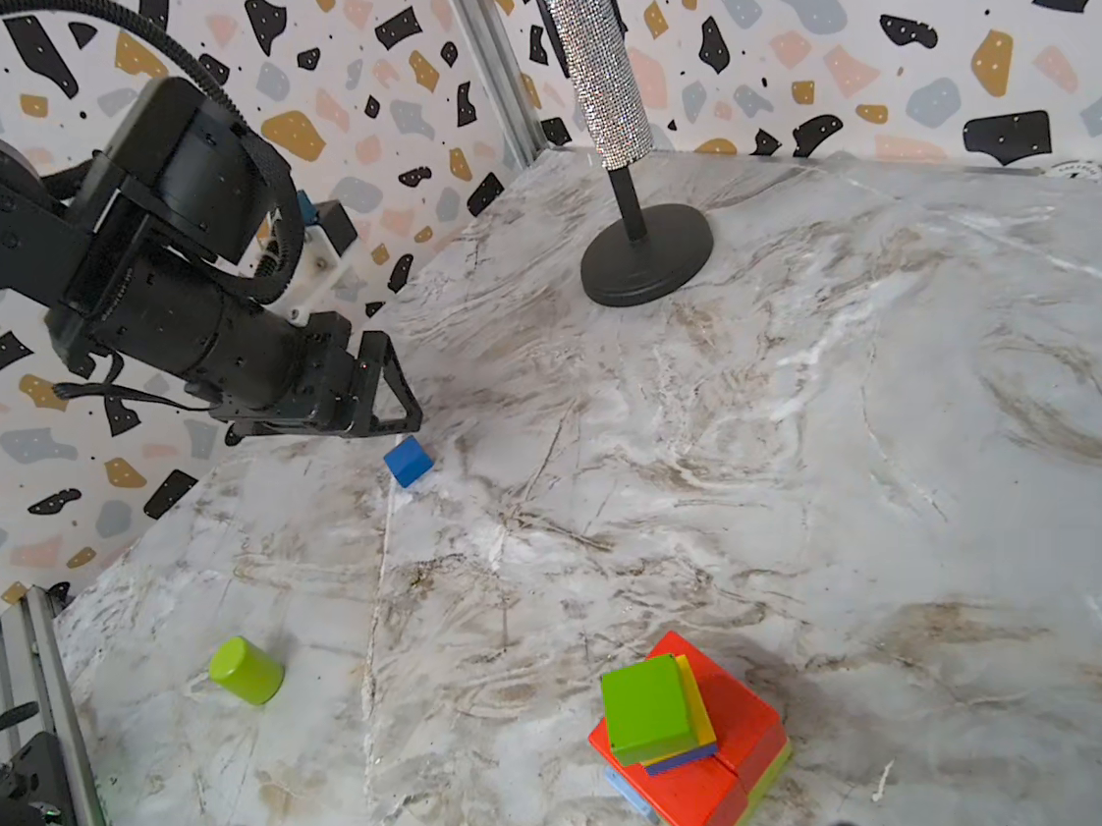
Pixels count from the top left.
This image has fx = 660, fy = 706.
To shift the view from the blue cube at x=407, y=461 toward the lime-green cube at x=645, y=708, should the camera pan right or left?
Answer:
right
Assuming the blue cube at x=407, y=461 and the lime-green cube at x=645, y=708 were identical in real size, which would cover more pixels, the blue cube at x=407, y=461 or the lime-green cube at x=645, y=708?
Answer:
the lime-green cube
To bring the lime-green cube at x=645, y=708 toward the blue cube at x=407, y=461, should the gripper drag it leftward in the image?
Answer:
yes
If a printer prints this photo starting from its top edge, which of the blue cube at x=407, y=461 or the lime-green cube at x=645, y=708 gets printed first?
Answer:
the blue cube
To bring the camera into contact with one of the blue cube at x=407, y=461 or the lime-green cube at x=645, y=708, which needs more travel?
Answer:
the blue cube
